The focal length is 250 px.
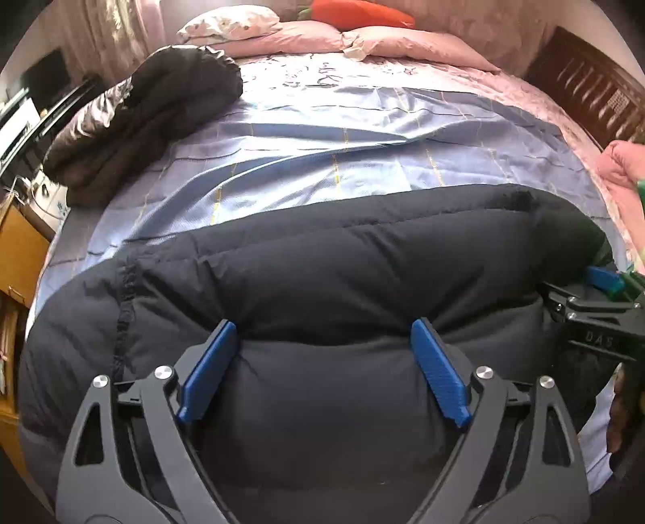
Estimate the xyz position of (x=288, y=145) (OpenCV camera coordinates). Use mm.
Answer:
(-52, -170, 347)

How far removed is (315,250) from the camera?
0.12 metres

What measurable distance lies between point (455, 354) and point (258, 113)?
48.2 centimetres

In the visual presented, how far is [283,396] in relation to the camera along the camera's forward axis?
92 millimetres

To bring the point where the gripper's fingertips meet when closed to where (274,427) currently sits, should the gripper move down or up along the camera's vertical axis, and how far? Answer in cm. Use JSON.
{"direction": "down", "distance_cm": 3.4}

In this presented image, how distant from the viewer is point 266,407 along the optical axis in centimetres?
8.8

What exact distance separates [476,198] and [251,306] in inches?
6.13

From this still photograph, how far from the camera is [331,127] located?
363 mm

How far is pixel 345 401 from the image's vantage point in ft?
0.29

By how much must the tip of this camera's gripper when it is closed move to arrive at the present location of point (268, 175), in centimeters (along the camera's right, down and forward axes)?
(-7.1, -14.3, 18.0)

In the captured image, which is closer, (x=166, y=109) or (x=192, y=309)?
(x=192, y=309)

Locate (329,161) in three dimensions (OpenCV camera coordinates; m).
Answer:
(0.009, -0.133, 0.327)

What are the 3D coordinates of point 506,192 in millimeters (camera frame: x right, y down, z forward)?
(141, -50, 146)

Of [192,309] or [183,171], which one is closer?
[192,309]

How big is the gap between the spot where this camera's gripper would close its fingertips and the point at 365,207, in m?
0.07

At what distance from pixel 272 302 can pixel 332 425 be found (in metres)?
0.06

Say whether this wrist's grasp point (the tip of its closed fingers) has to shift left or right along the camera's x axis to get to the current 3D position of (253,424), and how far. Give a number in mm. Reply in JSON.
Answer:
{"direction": "left", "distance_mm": 28}

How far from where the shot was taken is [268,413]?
0.09 m

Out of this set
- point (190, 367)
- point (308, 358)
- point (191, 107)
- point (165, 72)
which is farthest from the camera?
point (191, 107)

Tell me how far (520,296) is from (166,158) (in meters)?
0.49

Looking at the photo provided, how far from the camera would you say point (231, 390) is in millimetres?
93

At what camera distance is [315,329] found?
111 mm

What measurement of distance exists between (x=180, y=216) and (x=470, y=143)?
503 mm

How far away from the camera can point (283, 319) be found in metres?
0.11

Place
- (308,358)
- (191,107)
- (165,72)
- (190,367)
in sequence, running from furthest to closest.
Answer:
(191,107) → (165,72) → (308,358) → (190,367)

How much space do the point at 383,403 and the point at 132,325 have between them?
0.14m

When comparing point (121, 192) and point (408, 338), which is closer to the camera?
point (408, 338)
